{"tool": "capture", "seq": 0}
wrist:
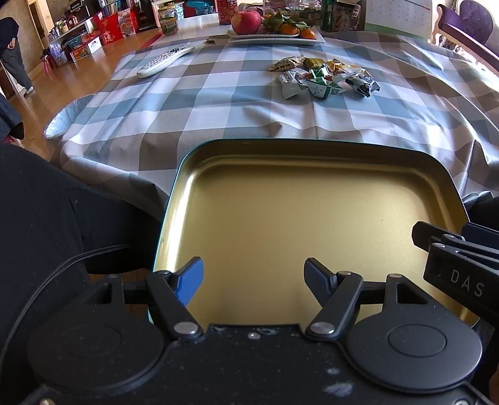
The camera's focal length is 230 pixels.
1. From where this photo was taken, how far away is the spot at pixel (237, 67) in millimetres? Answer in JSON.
{"answer_mm": 435}
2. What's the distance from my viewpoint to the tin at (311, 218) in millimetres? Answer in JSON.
{"answer_mm": 230}
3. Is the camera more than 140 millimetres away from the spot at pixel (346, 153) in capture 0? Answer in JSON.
{"answer": true}
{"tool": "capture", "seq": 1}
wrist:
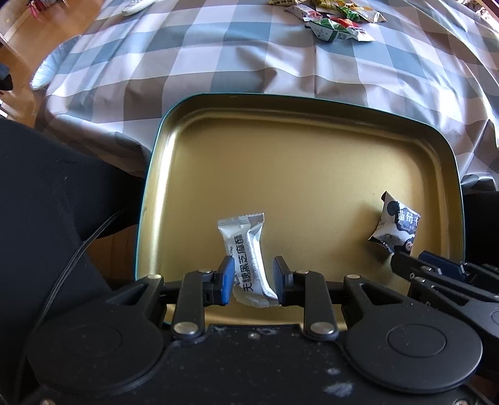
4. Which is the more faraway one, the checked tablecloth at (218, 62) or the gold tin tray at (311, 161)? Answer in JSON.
{"answer": "checked tablecloth"}
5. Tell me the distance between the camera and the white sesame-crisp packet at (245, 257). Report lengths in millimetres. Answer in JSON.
{"answer_mm": 184}
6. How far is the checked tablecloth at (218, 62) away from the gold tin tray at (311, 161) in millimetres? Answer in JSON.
{"answer_mm": 187}
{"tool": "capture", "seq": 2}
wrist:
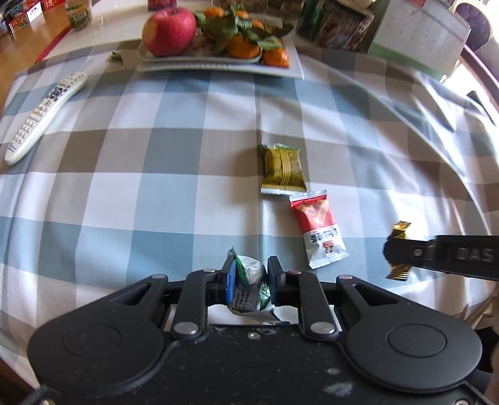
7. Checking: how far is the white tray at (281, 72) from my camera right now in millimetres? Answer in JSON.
{"answer_mm": 304}
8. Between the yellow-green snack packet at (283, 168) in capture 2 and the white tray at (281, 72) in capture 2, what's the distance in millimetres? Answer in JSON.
{"answer_mm": 172}
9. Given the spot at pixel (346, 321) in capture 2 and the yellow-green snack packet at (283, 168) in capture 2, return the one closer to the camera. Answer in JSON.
{"answer": "spot at pixel (346, 321) in capture 2"}
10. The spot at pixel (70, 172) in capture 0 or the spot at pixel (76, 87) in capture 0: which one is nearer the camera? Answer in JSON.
{"answer": "spot at pixel (70, 172) in capture 0"}
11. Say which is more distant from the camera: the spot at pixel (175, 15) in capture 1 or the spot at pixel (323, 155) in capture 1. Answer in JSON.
{"answer": "spot at pixel (175, 15) in capture 1"}
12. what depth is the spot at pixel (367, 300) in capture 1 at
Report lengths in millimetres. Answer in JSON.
{"answer_mm": 72}
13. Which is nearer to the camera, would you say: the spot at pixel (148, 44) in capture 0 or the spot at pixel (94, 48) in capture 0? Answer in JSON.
{"answer": "spot at pixel (148, 44) in capture 0"}
